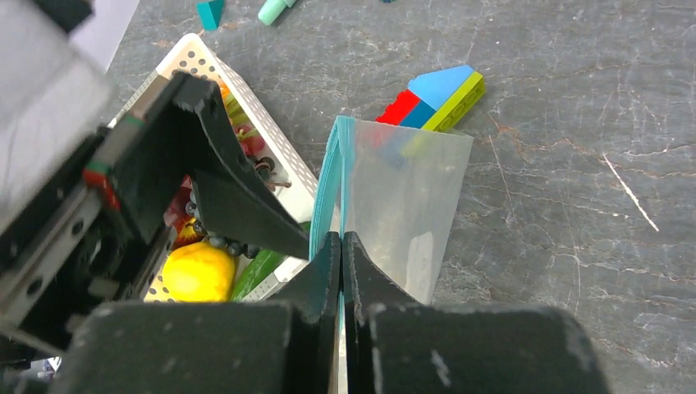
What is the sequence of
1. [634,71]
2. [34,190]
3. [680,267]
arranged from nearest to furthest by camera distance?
[34,190] < [680,267] < [634,71]

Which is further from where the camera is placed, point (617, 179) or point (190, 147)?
point (617, 179)

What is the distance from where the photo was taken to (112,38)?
60.0cm

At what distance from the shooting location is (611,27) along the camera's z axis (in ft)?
0.980

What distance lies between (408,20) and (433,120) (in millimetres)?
136

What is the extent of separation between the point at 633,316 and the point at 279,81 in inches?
16.26

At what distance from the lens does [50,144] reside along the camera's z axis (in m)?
0.104

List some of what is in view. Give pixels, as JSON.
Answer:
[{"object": "zipper", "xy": [328, 188]}]

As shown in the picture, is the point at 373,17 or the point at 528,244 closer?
the point at 528,244

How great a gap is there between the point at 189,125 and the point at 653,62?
349 millimetres

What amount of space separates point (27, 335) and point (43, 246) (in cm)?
3.2

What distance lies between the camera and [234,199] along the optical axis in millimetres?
182

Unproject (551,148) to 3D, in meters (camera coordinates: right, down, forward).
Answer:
(0.176, -0.043, 0.301)

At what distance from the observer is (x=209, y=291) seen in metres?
0.358

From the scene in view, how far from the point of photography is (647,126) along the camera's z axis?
0.276m

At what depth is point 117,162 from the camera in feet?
0.384

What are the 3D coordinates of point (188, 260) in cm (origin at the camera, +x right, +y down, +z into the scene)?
(-16.1, 6.3, 36.0)

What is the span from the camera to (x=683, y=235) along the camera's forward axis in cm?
25.7
